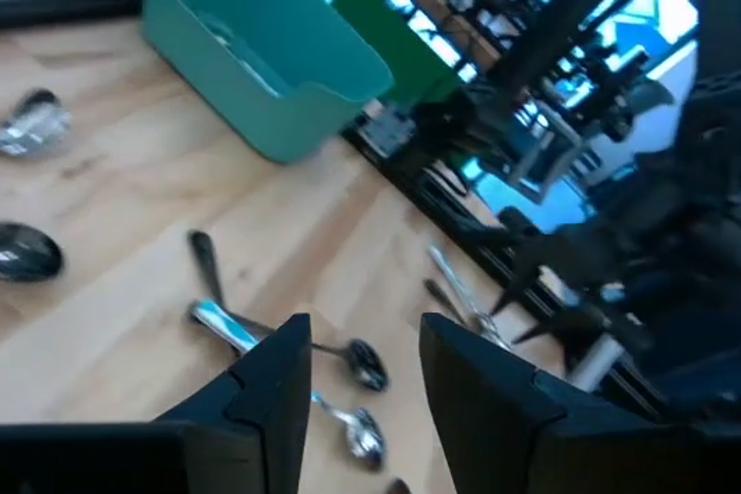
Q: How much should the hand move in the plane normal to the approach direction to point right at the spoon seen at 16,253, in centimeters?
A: You'd move 20.1 centimeters to the left and 3.7 centimeters down.
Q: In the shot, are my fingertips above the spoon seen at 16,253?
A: No.
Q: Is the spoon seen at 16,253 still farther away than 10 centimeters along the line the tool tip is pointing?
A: yes
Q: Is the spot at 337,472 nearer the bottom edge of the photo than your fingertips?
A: Yes.
